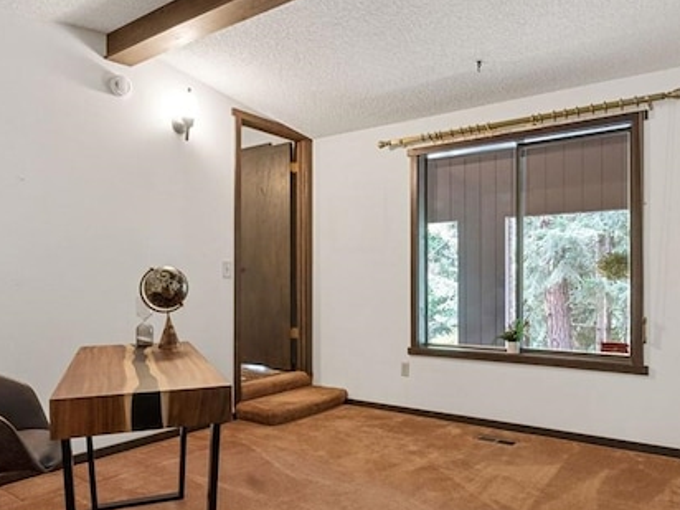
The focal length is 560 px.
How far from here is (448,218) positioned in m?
4.55

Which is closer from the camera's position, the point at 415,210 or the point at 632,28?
the point at 632,28

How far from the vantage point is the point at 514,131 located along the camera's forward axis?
408cm

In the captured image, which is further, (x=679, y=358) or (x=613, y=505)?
(x=679, y=358)

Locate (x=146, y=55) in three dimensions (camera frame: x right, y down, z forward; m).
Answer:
(-1.21, -1.24, 3.63)

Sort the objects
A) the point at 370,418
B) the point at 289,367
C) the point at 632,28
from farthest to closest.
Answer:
the point at 289,367, the point at 370,418, the point at 632,28

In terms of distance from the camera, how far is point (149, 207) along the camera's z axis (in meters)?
3.92

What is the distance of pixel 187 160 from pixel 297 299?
1645 millimetres

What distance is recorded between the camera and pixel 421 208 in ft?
15.2

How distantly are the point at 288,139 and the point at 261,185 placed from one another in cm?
54

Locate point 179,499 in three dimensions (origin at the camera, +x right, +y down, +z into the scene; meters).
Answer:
(-0.81, 1.23, 2.76)

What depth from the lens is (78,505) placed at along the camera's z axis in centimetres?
268

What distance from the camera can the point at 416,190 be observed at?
4.58 metres

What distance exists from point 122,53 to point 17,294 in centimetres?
160

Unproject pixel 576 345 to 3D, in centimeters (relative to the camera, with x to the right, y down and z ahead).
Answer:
(165, 64, 387)

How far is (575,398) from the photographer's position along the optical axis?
373 centimetres

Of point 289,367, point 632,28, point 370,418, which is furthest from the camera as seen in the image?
point 289,367

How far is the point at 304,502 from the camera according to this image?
2701 millimetres

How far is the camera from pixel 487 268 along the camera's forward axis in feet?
14.1

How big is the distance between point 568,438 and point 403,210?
6.96 ft

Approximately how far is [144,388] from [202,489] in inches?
60.8

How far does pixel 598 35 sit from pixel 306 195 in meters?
2.74
